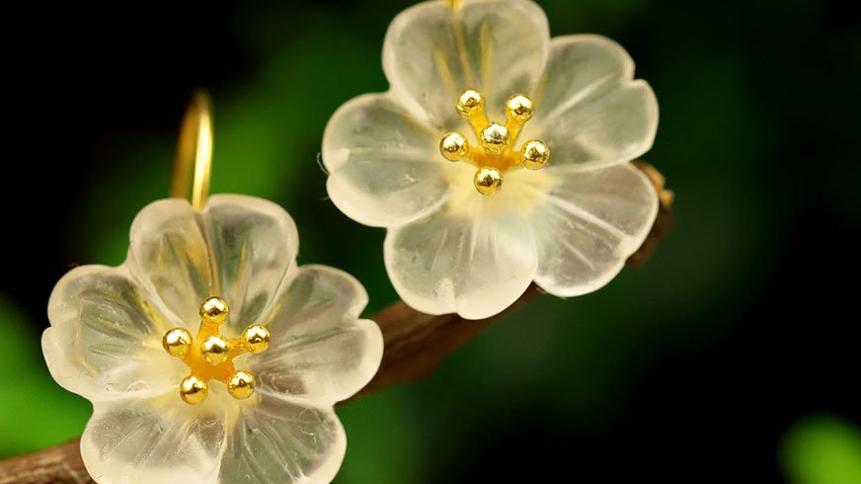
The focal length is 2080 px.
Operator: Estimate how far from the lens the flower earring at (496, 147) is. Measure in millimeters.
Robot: 100
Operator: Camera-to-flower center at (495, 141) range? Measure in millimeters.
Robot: 99
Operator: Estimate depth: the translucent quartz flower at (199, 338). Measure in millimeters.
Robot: 98
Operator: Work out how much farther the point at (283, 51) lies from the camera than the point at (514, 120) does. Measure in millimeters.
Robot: 39
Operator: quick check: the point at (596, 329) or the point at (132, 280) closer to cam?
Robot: point at (132, 280)
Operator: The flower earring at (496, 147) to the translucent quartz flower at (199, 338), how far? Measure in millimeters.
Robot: 17
